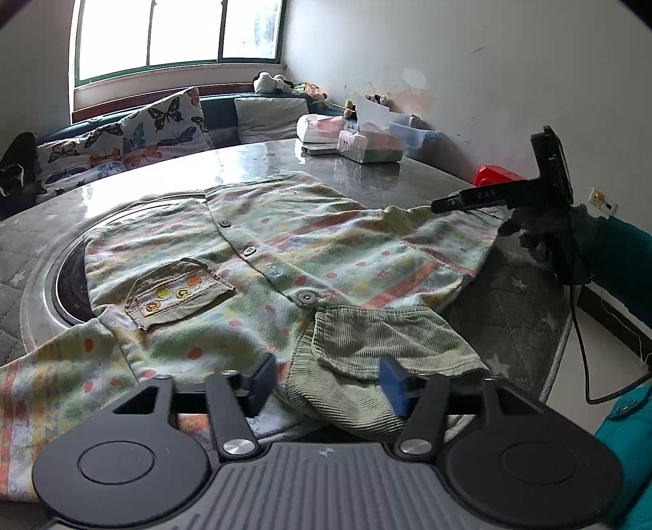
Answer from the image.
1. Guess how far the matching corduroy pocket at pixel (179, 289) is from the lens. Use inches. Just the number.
9.1
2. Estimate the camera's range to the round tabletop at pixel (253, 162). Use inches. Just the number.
20.4
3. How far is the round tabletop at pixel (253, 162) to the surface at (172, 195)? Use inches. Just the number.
7.5
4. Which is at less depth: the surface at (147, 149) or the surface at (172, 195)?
surface at (172, 195)
